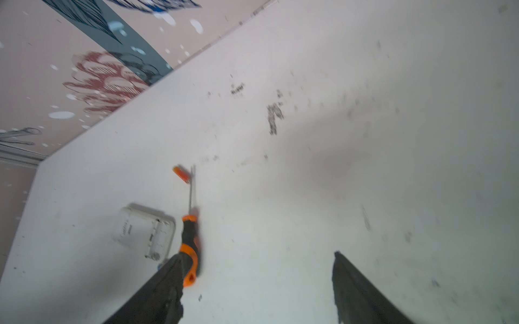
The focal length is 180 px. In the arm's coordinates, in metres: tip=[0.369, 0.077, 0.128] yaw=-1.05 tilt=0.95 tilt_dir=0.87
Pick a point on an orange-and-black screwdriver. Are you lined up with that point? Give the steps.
Orange-and-black screwdriver: at (188, 252)
Going straight down, the gripper lands at: (304, 251)
Error right in the picture ≈ -0.141 m
Error up in the picture ≈ -0.002 m
Picture right, in the arm's axes = (cos(yaw), sin(yaw)) = (cos(-1.05), sin(-1.05)) = (0.498, -0.867)
Picture up, in the arm's axes = (-sin(yaw), cos(yaw)) = (0.867, 0.498)
Move = error right · picture right + error up · picture up = -0.141 · (0.498, -0.867) + (-0.002) · (0.867, 0.498) = (-0.072, 0.121) m
Target = tip + move = (0.369, 0.077) + (-0.072, 0.121) = (0.297, 0.198) m
Distance to move = √((-0.072)² + 0.121²) = 0.141 m
Lined up (within 0.02 m)? 0.141 ≥ 0.02, so no
